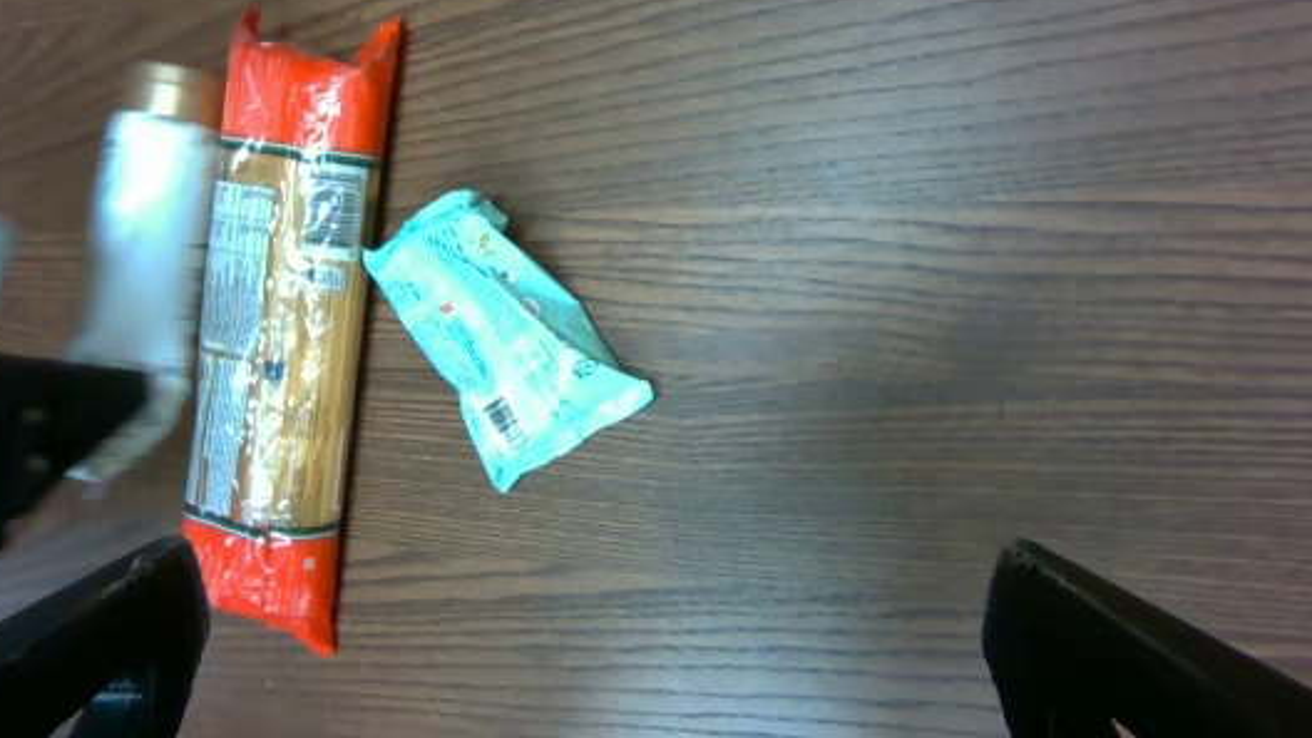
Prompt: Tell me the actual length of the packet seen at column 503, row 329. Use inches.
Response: approx. 4.9 inches

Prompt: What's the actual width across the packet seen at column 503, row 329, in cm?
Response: approx. 6.8 centimetres

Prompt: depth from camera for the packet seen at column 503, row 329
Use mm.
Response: approx. 355 millimetres

